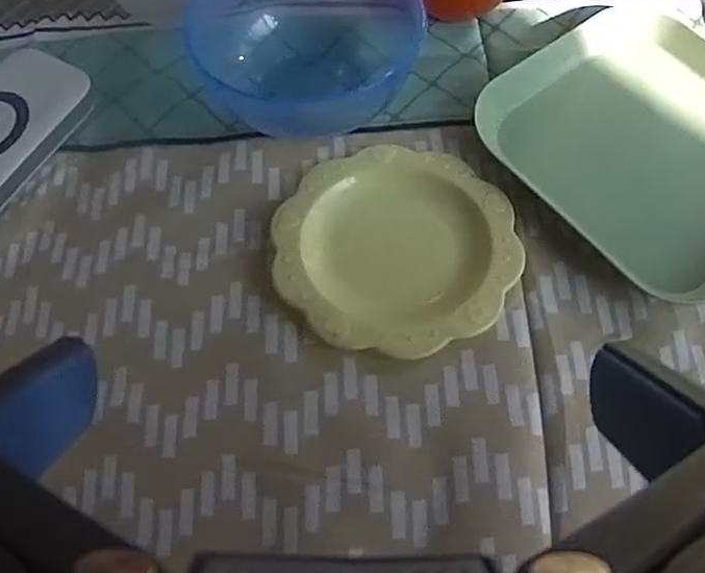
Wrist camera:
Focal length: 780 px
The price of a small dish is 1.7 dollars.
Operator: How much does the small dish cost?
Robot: The small dish costs 1.7 dollars.
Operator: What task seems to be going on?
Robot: A gripper seems to be reaching toward dishes on a table, perhaps to pick one up.
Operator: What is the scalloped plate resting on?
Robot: A beige cloth with zigzag markings
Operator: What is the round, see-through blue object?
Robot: It is a translucent blue bowl.
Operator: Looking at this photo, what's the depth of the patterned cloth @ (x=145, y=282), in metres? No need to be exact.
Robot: 0.30 m
